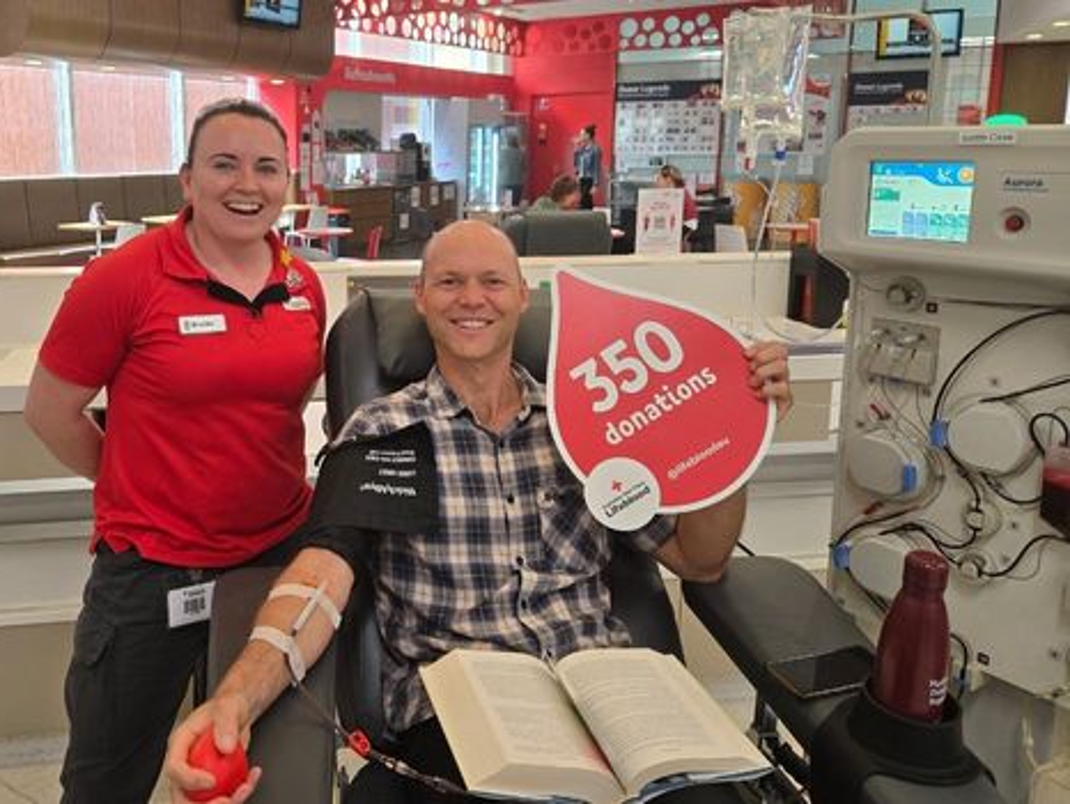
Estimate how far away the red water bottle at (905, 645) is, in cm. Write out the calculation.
Opposite edges: (932, 551), (905, 717)
Real size ~ 19.9 cm
Size in pixels = sqrt((932 - 905)**2 + (717 - 551)**2) = 168 px
Focal length ~ 1090 px
Depth = focal length * real size / size in pixels = 1090 * 19.9 / 168 = 129.1 cm
